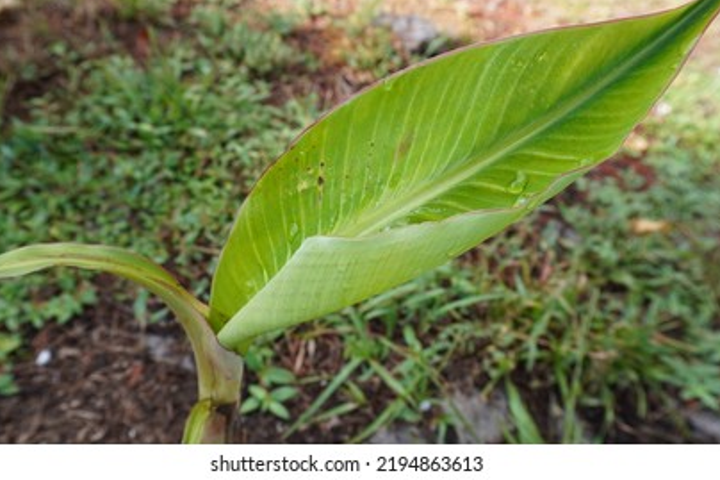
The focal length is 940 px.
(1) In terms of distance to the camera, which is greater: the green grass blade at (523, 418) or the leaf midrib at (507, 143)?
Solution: The green grass blade sits farther back.
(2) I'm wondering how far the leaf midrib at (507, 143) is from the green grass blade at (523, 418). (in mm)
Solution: 318 millimeters
